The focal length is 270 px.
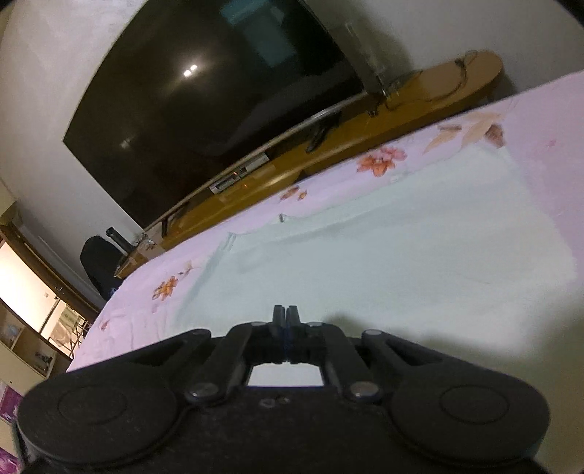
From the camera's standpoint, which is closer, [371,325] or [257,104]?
[371,325]

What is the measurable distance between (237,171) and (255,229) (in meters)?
0.626

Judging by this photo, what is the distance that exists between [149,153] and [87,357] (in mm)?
783

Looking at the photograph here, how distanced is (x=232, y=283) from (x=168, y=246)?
817 millimetres

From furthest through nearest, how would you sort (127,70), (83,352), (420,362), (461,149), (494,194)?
(127,70), (83,352), (461,149), (494,194), (420,362)

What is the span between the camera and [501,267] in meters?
0.132

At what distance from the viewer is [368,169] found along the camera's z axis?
0.311 m

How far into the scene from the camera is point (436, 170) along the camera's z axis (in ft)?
0.763

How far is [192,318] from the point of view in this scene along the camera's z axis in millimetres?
312

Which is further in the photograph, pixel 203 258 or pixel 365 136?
pixel 365 136

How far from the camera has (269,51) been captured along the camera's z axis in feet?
2.023

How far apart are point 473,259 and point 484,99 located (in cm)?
60.5

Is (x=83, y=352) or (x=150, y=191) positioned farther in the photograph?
(x=150, y=191)

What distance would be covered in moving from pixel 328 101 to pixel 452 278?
2.298 feet

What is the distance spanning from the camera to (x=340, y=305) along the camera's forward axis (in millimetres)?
199

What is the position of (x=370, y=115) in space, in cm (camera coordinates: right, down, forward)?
(24.0, -36.7, 66.8)

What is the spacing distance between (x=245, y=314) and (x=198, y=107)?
775 mm

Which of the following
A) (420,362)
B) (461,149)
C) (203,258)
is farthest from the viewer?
(203,258)

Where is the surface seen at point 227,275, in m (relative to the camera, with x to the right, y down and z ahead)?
(-0.070, 0.033, 0.335)

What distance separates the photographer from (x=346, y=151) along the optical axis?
62.6 cm

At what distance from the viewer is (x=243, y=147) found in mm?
860

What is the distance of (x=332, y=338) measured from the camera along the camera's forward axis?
9.0cm

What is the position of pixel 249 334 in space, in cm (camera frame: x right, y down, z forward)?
(-1.2, 3.1, 9.5)
